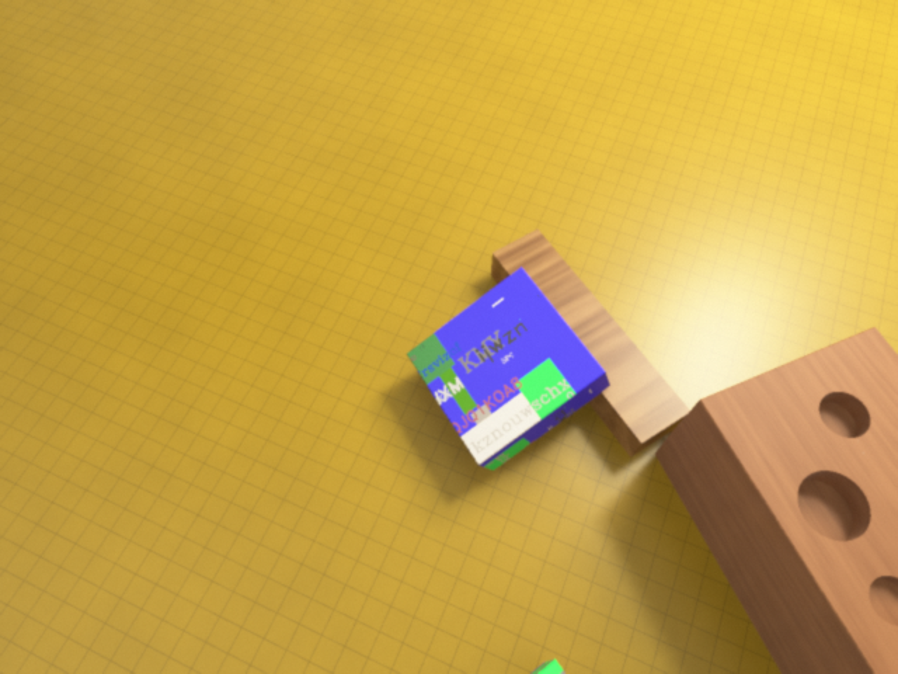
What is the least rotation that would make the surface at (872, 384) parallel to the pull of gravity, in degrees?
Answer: 90°
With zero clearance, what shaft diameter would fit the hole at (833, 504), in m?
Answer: 0.028 meters
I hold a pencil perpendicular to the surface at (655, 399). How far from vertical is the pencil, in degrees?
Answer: 0°
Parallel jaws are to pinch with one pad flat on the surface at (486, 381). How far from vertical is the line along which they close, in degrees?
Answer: 20°
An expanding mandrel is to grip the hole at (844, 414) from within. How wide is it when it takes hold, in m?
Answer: 0.021 meters
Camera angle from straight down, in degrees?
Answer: 28°
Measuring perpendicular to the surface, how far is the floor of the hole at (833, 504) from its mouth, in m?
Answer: 0.014 meters
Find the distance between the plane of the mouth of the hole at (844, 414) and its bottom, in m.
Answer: 0.011 meters
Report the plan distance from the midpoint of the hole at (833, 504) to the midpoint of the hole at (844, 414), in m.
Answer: 0.041 meters
